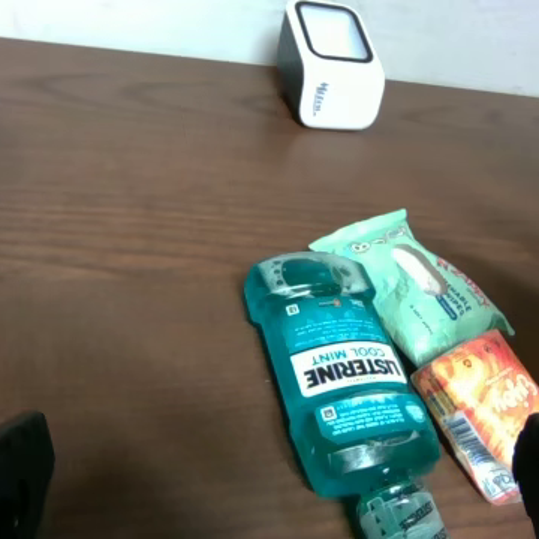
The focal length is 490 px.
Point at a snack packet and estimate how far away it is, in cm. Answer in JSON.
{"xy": [481, 394], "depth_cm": 23.7}
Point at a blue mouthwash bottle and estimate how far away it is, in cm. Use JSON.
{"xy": [361, 427], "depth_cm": 21.2}
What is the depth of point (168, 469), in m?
0.220
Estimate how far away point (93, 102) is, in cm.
43.7
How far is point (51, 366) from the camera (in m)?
0.243
